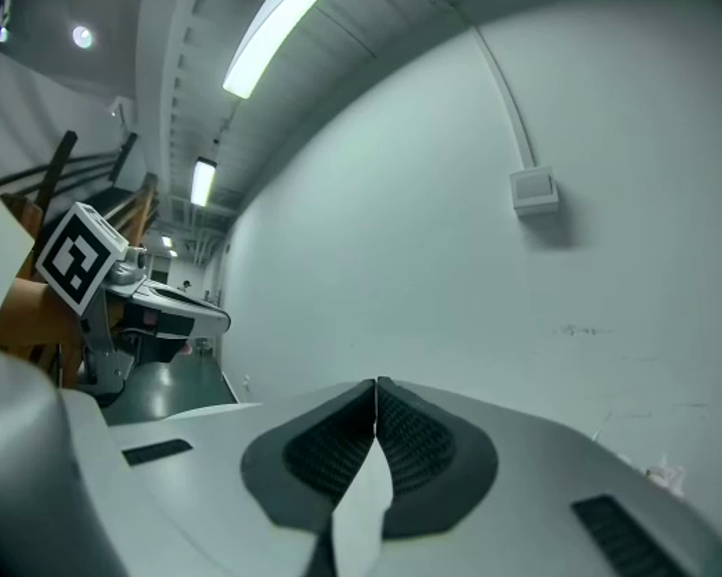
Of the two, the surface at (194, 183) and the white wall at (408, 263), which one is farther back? the surface at (194, 183)
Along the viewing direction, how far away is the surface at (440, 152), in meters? 0.483 m
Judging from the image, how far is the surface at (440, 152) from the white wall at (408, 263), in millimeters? 325 mm
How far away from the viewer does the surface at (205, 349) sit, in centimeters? 300.3 cm
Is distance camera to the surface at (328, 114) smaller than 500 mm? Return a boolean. false
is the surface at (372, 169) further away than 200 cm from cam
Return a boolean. false
